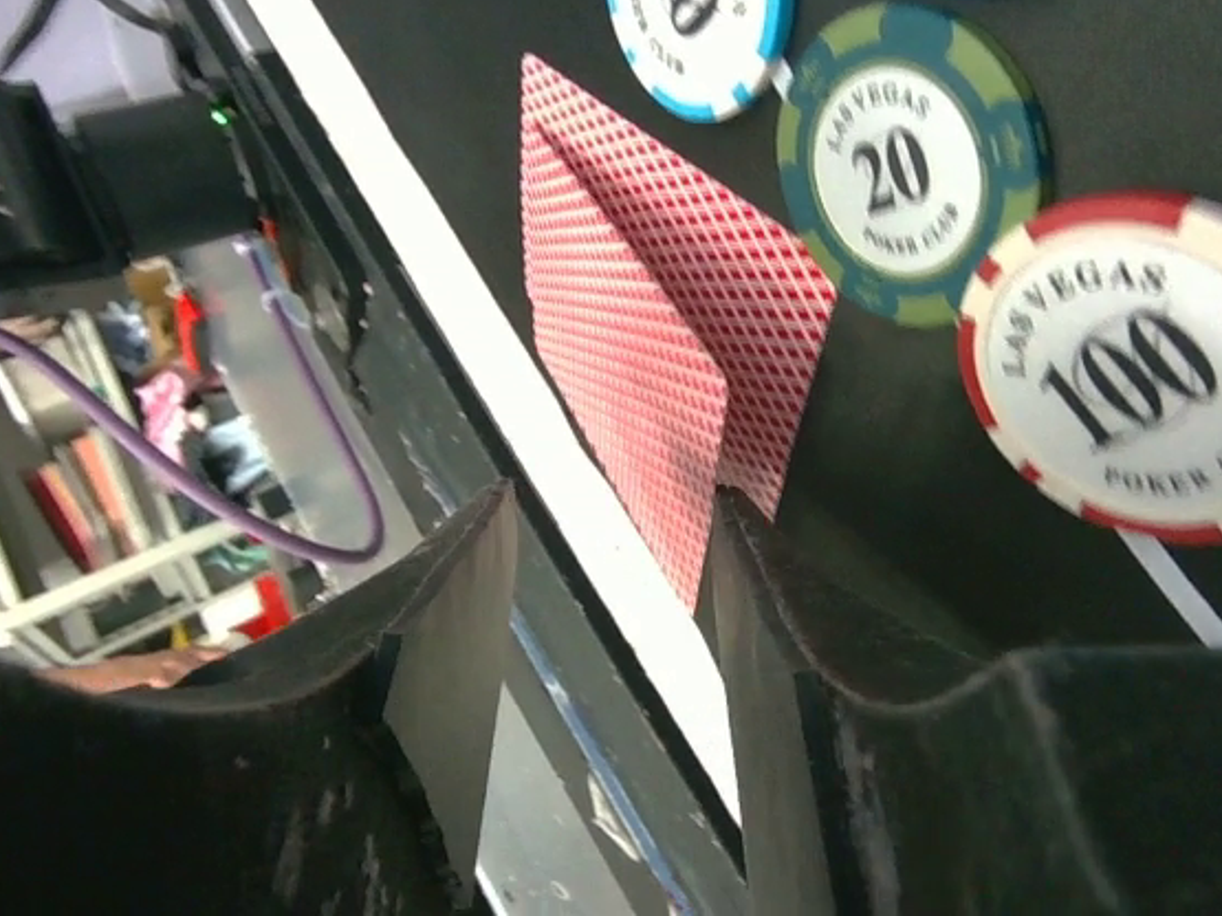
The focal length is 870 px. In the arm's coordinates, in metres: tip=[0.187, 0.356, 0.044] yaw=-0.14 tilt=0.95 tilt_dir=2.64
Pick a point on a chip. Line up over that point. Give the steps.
Chip: pixel (1152, 344)
Where the gripper would land: (740, 442)
Gap right in the picture: about 0.065 m
Gap up in the picture: about 0.053 m
Picture right, in the arm's axes = (cos(yaw), sin(yaw)) = (cos(-0.14), sin(-0.14)) = (0.990, -0.140)
Picture up, in the arm's axes = (-sin(yaw), cos(yaw)) = (0.140, 0.990)
Move = gap right * picture right + gap up * picture up = 0.065 * (0.990, -0.140) + 0.053 * (0.140, 0.990) = (0.072, 0.043) m
Goal = tip + move = (0.187, 0.356) + (0.072, 0.043) = (0.259, 0.399) m
Length of the move = sqrt(0.072^2 + 0.043^2) = 0.084 m
Lined up already (within 0.02 m)? 0.084 >= 0.02, so no
